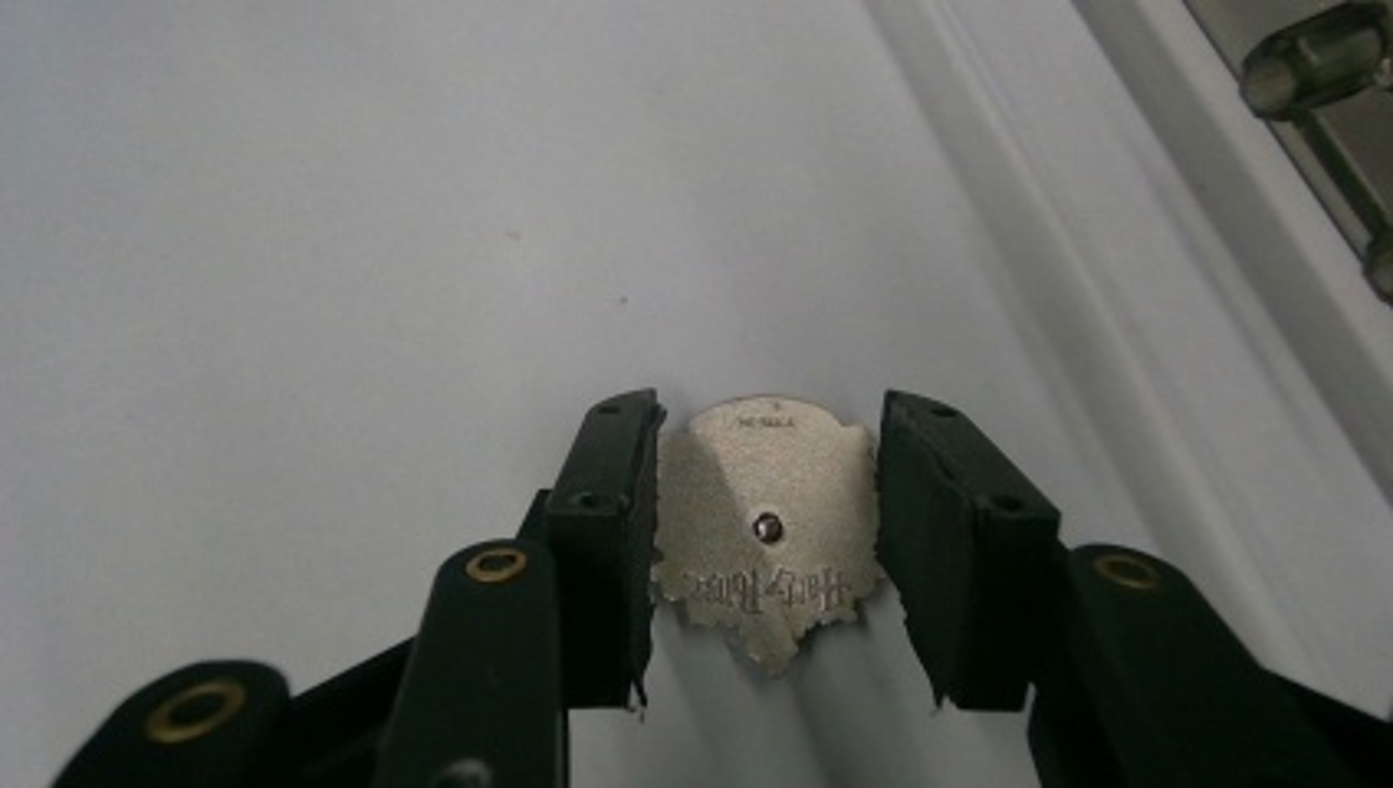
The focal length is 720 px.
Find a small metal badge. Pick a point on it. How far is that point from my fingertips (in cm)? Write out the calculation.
Where the fingertips would meet: at (751, 448), depth ≈ 11.2 cm
Small metal badge: at (767, 566), depth ≈ 9.0 cm
Ahead = object depth - fingertip depth = 9.0 - 11.2 = -2.2 cm
Right of the fingertips ≈ 0.0 cm
Down from the fingertips ≈ 1.3 cm
Distance = sqrt(ahead^2 + right^2 + down^2) = sqrt((-2.2)^2 + 0.0^2 + 1.3^2) = 2.6 cm
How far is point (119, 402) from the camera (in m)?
0.113
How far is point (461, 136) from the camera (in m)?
0.126
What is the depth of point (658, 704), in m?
0.103
